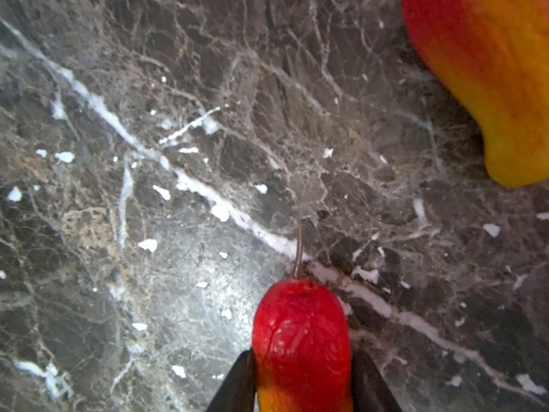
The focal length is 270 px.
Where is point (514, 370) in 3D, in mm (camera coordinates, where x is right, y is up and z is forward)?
(97, -62, 97)

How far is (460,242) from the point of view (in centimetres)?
10.0

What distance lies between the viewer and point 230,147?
0.387ft

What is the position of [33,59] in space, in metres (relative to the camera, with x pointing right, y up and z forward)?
(-0.109, 0.062, 0.135)

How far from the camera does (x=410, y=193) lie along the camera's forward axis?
104mm

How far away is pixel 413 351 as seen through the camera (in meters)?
0.10

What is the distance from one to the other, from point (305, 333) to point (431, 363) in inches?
2.65

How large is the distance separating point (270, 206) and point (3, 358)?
14.7 cm

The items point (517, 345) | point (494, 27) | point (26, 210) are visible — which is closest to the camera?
point (494, 27)

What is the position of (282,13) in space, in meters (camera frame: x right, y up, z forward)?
(0.004, 0.075, 0.112)

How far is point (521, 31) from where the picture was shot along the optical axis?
71mm

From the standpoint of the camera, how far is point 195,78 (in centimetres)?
12.0

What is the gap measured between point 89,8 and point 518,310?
0.715 feet

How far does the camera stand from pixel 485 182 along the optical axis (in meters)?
0.10

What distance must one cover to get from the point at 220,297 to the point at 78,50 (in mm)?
121

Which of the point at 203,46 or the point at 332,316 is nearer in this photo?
the point at 332,316

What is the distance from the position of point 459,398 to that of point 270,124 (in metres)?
0.13

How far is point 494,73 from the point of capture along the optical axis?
77 mm

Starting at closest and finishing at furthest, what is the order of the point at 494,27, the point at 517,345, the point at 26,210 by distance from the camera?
the point at 494,27, the point at 517,345, the point at 26,210

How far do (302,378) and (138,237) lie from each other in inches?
3.61

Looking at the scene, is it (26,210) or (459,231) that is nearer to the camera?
(459,231)

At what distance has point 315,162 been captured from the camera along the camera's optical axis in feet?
0.36

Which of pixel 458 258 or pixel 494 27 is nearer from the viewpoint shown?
pixel 494 27
